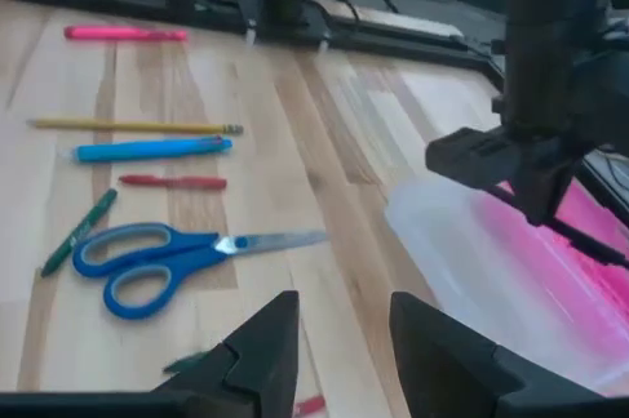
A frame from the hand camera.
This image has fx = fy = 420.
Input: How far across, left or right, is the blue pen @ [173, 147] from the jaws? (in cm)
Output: 13 centimetres to the left, roughly.
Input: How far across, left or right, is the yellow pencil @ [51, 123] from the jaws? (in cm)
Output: 24 centimetres to the left, roughly.
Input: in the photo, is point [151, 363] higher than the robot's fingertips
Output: Nope.
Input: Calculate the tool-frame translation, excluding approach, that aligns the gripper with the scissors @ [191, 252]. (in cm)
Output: You'd move 10 centimetres to the left and 6 centimetres down.
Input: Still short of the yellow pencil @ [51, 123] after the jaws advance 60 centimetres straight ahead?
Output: nope
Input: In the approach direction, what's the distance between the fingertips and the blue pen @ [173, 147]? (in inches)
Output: 11 inches from the fingertips.
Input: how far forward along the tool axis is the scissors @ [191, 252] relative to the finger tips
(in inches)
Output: 7 inches in the pointing direction.
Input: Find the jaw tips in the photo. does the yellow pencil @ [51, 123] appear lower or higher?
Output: The yellow pencil @ [51, 123] is higher in the photo.
